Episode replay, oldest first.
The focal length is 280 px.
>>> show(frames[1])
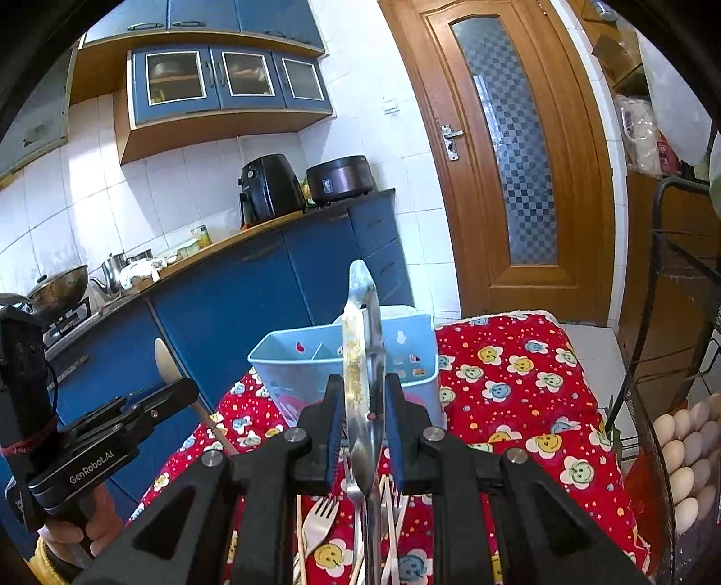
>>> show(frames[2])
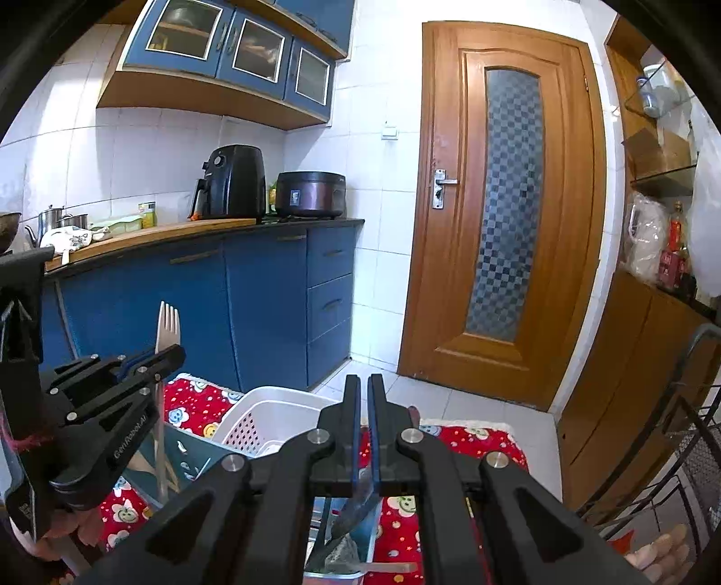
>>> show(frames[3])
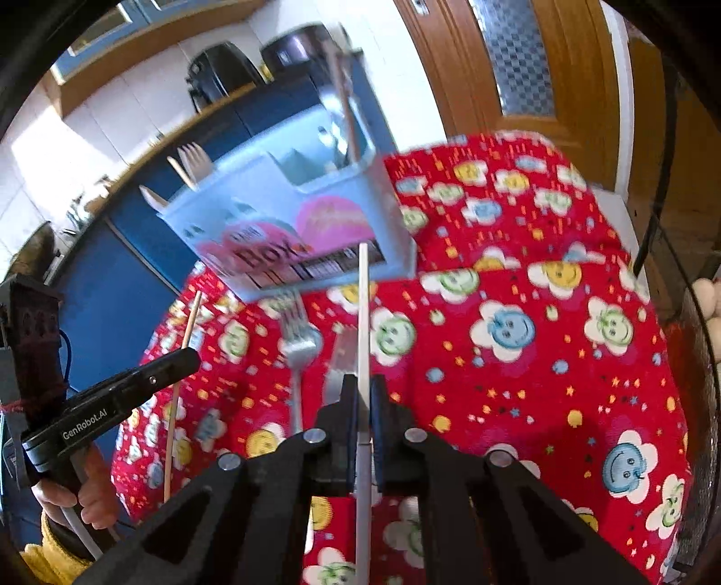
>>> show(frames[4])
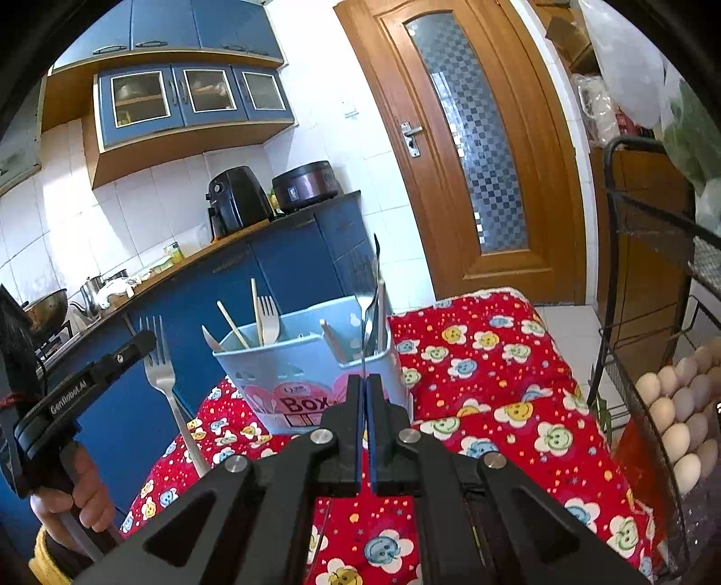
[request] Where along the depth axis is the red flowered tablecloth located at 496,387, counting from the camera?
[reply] From the viewpoint of this photo, the red flowered tablecloth located at 496,387 is 27.4 cm away.
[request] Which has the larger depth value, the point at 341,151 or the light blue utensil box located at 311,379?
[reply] As for the point at 341,151 and the light blue utensil box located at 311,379, the farther away is the point at 341,151.
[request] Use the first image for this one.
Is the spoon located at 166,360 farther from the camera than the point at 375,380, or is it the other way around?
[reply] Of the spoon located at 166,360 and the point at 375,380, the more distant from the viewpoint is the spoon located at 166,360.
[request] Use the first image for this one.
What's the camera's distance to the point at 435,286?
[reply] Seen from the camera, the point at 435,286 lies at a depth of 153.8 cm.
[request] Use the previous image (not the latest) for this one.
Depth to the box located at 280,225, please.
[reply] The box located at 280,225 appears at a camera distance of 17.7 cm.
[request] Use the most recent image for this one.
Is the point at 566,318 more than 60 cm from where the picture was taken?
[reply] Yes.
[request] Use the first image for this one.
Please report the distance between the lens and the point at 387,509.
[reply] The distance between the lens and the point at 387,509 is 20.3 cm.
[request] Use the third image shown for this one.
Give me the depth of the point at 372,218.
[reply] The point at 372,218 lies at roughly 17.3 cm from the camera.
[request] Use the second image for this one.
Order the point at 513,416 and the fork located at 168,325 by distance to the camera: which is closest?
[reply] From the camera's viewpoint, the closer of the point at 513,416 and the fork located at 168,325 is the fork located at 168,325.
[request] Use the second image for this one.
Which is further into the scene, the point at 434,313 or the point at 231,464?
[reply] When the point at 434,313 and the point at 231,464 are compared by camera distance, the farther is the point at 434,313.
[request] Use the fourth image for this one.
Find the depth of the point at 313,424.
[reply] The camera depth at the point at 313,424 is 28.9 cm.
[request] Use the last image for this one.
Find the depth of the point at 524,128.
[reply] The point at 524,128 sits 85.8 cm from the camera.
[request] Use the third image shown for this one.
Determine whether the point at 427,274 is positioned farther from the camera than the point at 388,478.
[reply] Yes.
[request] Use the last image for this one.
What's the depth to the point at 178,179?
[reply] Seen from the camera, the point at 178,179 lies at a depth of 100.4 cm.
